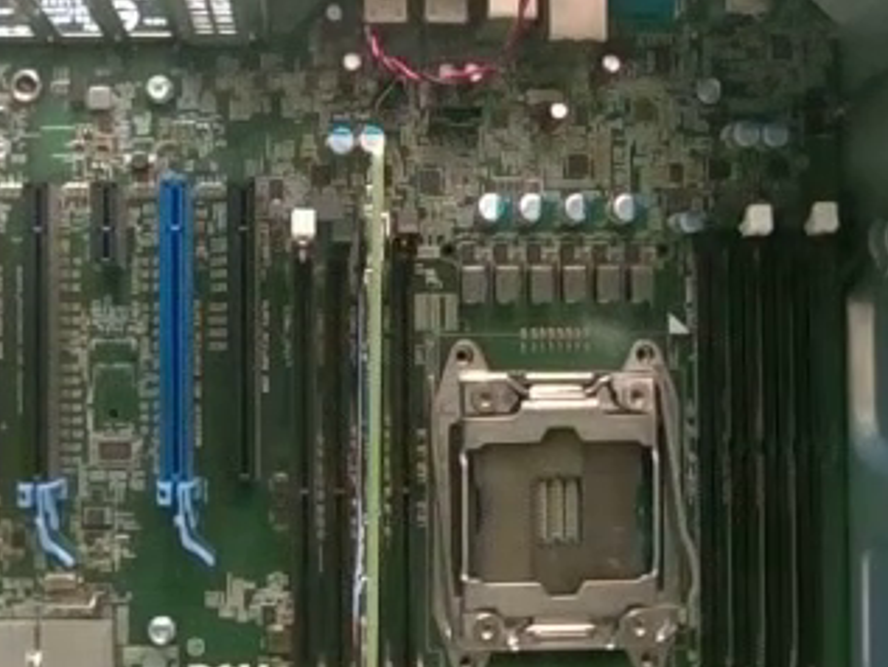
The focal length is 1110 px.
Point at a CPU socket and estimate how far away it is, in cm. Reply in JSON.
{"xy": [556, 553], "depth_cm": 33.5}
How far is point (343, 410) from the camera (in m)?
0.34
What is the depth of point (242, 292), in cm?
33.6
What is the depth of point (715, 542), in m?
0.34
